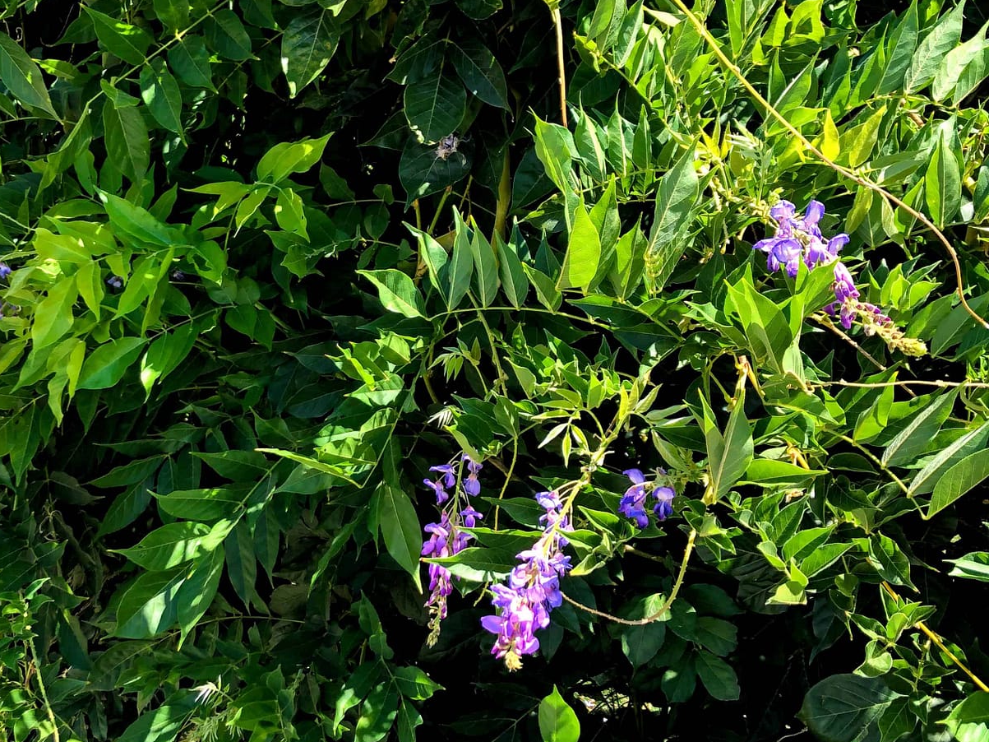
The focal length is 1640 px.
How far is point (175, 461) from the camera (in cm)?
93.9
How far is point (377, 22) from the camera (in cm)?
94.5
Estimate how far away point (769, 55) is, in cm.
82.5
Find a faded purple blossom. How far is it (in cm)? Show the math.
Position in the image: (448, 529)
Edges: (431, 642), (462, 456)
Apparent size = sqrt((462 - 431)^2 + (642 - 456)^2) = 189 px
True size: about 9.5 cm
Distance from the camera = focal length * true size / apparent size = 1640 * 9.5 / 189 = 82.4 cm
